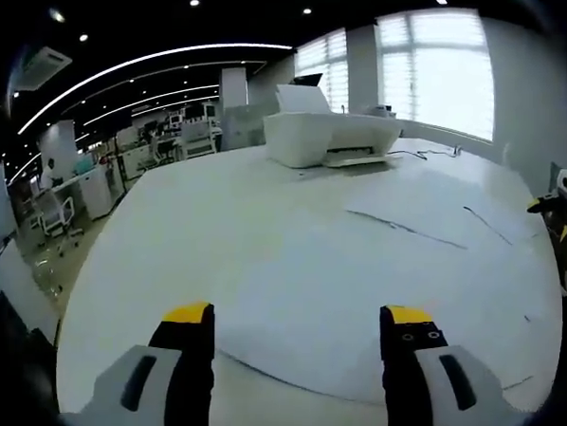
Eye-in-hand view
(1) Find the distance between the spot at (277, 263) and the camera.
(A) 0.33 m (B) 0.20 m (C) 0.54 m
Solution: B
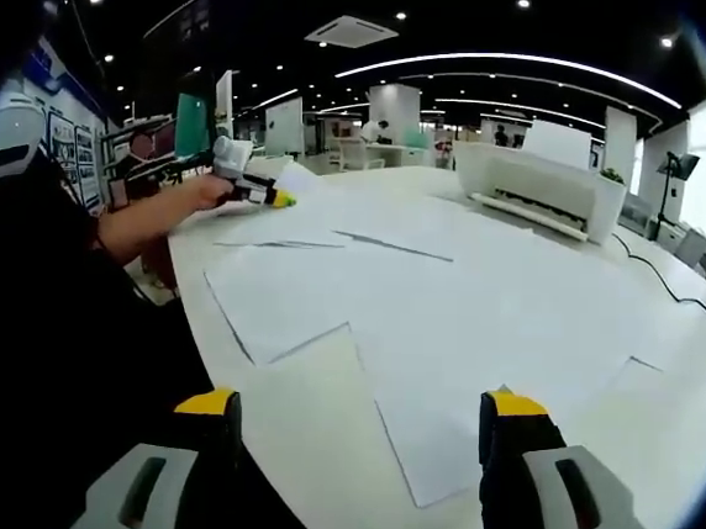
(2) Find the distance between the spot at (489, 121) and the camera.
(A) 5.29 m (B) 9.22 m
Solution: A
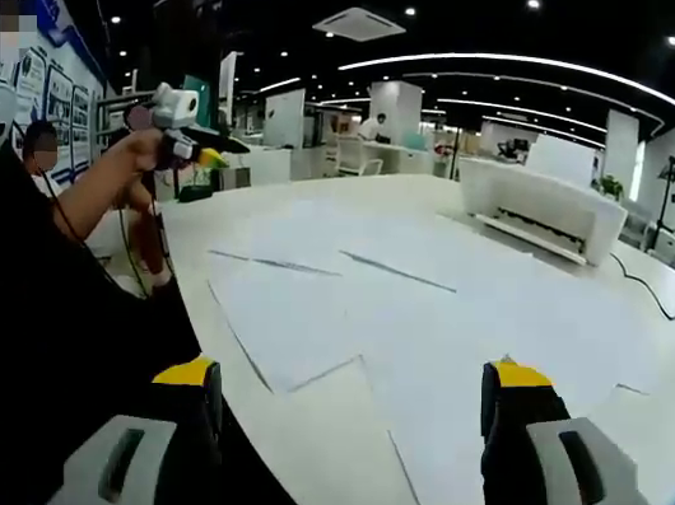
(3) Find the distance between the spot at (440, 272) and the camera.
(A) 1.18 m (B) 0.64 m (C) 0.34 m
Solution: C
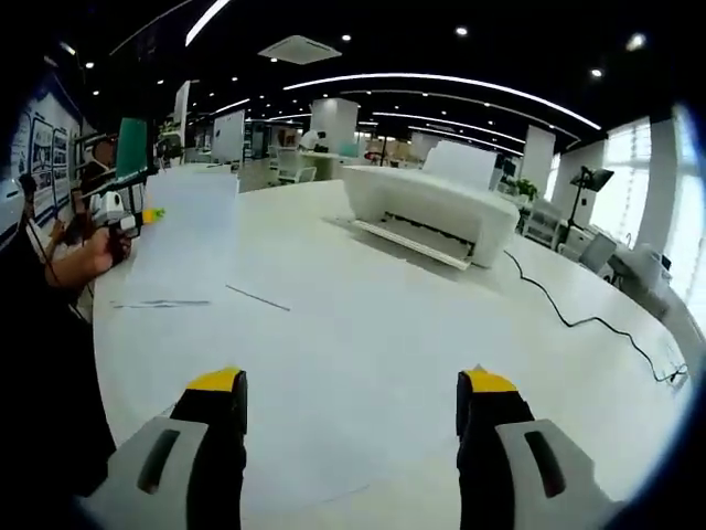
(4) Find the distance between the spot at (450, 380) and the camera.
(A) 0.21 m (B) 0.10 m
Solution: A
